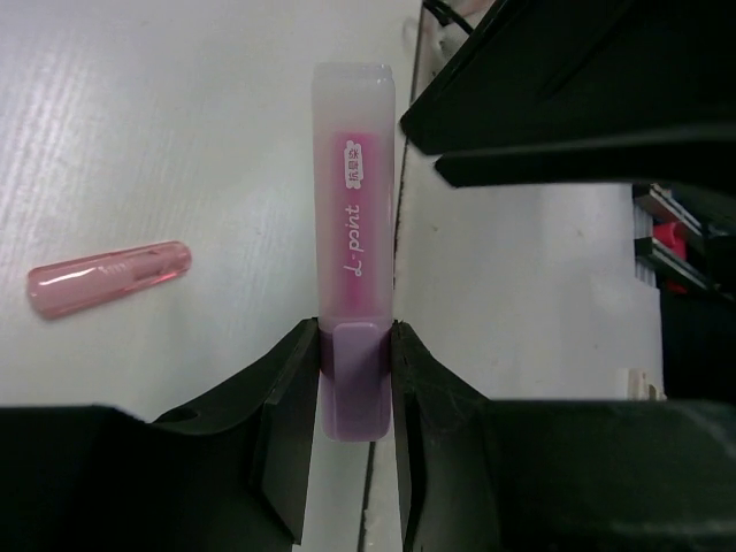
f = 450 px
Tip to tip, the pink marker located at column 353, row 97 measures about 11.4 cm.
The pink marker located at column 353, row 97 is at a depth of 12.6 cm.
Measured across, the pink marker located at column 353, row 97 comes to 2.3 cm.
